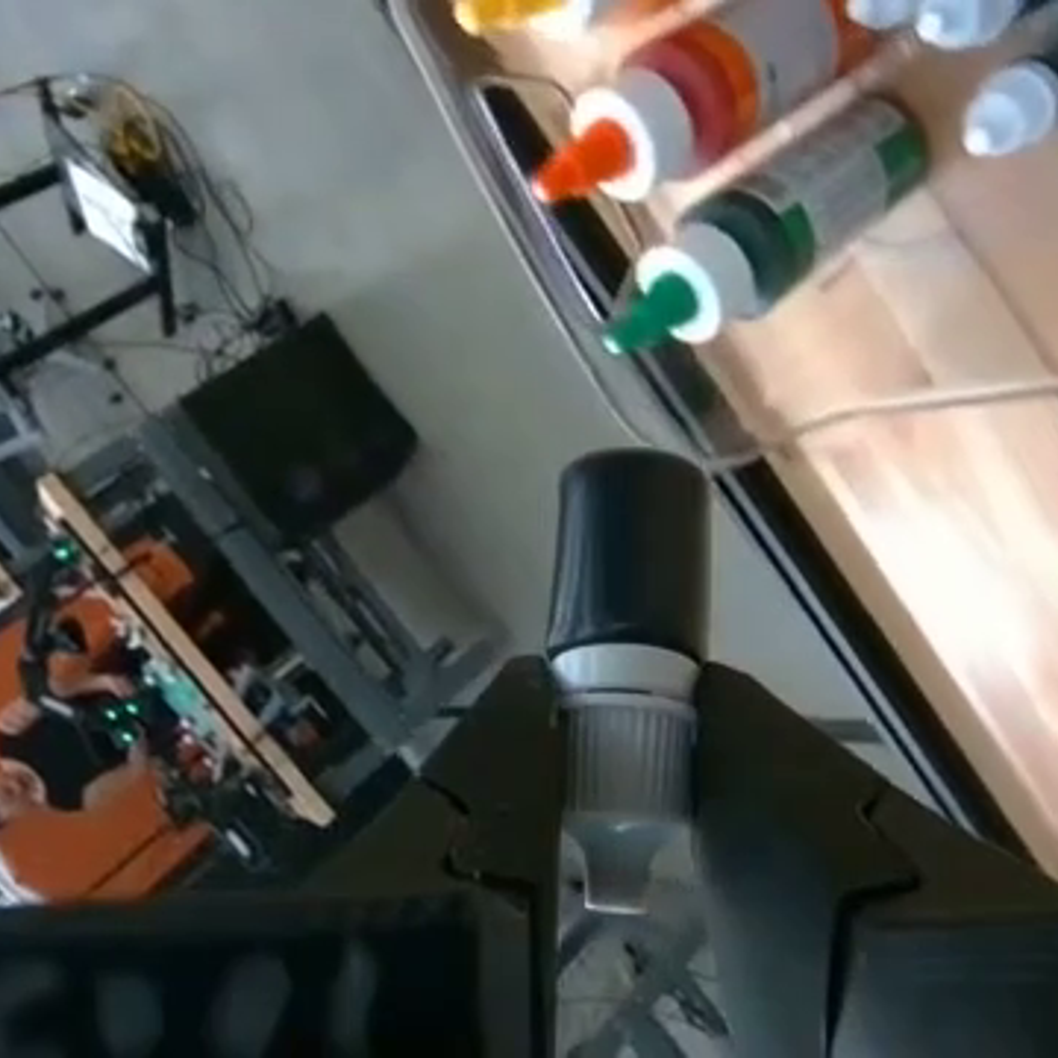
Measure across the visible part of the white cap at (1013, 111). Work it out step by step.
Actual span ≈ 1.8 cm
Endpoints: (1013, 66), (1013, 151)
Span in the image = 151 − 66 = 85 px
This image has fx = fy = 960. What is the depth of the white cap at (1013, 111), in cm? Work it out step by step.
Depth = focal length × actual span / span in the image = 960 × 1.8 / 85 = 20.3 cm
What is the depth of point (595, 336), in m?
0.425
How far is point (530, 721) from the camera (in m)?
0.087
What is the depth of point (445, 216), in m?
1.985
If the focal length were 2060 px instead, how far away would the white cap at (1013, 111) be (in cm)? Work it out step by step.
Depth = focal length × actual span / span in the image = 2060 × 1.8 / 85 = 43.6 cm
